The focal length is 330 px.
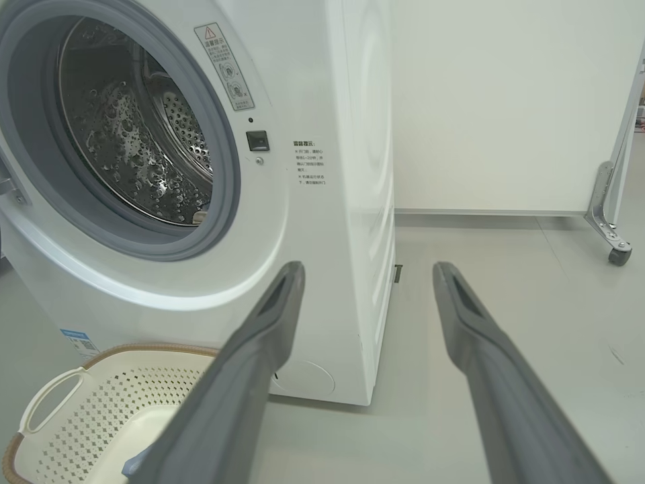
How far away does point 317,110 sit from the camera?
32.4cm

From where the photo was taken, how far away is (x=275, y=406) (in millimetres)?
613

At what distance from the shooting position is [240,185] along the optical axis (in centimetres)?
41.3

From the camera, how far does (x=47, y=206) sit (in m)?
0.527

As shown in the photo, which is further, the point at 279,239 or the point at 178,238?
the point at 178,238

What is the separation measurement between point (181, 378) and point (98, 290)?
0.671 feet

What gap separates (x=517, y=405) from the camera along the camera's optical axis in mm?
58

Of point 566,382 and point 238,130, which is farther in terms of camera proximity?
point 566,382

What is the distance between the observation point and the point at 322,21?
0.952 feet

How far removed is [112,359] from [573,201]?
1250mm

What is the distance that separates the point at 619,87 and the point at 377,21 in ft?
2.537

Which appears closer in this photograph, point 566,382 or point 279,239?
point 279,239

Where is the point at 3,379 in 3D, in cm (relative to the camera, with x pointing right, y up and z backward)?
(-73.5, -31.7, -76.6)

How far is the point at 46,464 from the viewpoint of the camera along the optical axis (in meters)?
0.479

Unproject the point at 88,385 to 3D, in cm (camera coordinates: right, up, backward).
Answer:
(-39.6, -24.2, -56.2)

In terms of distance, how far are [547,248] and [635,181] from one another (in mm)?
811

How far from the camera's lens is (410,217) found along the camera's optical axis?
4.221 feet

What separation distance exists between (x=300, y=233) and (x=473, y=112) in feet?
2.585

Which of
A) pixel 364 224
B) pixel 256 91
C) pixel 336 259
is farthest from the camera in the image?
pixel 364 224

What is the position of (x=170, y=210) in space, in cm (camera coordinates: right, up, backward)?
(-25.3, 5.2, -57.5)

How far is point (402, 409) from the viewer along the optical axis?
570 mm

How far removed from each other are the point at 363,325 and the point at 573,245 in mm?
872

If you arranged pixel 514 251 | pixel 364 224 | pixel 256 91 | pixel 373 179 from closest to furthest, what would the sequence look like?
pixel 256 91, pixel 364 224, pixel 373 179, pixel 514 251
